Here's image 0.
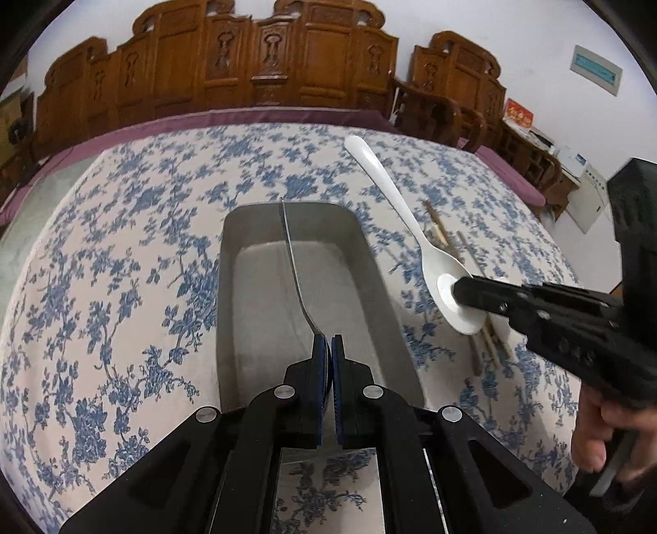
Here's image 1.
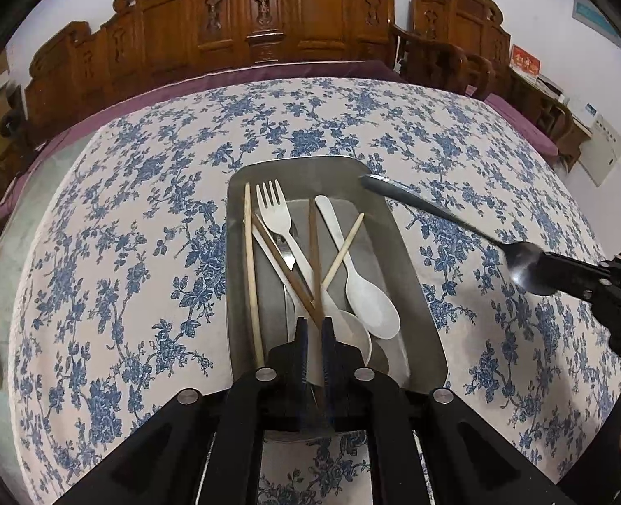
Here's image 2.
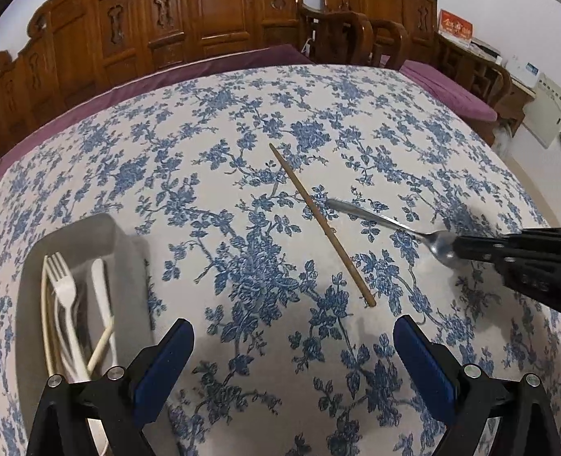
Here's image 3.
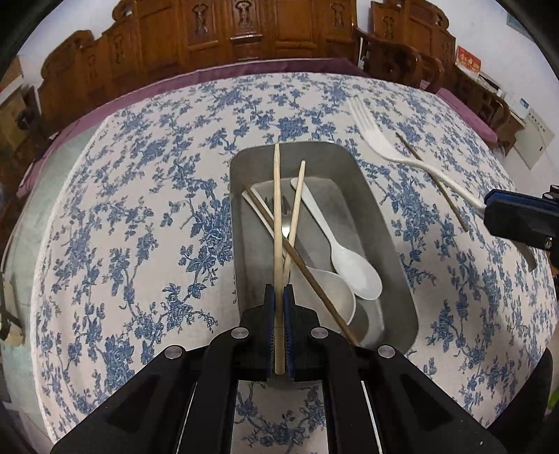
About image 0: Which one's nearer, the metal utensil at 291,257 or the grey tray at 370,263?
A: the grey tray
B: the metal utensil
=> A: the grey tray
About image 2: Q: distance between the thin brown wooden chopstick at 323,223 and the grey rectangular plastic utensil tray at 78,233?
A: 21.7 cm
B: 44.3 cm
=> A: 21.7 cm
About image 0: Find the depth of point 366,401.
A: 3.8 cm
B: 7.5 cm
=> B: 7.5 cm
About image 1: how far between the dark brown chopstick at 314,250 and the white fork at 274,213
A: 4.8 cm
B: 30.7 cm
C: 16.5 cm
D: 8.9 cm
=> A: 4.8 cm
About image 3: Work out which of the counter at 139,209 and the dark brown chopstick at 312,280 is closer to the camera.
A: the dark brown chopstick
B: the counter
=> A: the dark brown chopstick
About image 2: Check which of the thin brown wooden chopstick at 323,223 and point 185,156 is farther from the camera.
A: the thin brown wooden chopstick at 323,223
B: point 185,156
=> B: point 185,156
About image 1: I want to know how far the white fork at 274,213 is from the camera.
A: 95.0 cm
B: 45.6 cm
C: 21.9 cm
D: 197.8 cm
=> C: 21.9 cm
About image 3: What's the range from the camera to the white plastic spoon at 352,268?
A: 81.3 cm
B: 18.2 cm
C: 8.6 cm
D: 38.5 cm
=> B: 18.2 cm
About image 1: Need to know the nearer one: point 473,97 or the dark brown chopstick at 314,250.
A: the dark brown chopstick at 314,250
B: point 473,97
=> A: the dark brown chopstick at 314,250
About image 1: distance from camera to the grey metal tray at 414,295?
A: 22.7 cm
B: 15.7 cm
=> B: 15.7 cm
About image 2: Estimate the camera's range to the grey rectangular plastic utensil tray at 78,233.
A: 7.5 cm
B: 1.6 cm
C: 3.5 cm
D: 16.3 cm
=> D: 16.3 cm
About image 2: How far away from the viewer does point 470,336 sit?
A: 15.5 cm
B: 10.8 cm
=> A: 15.5 cm
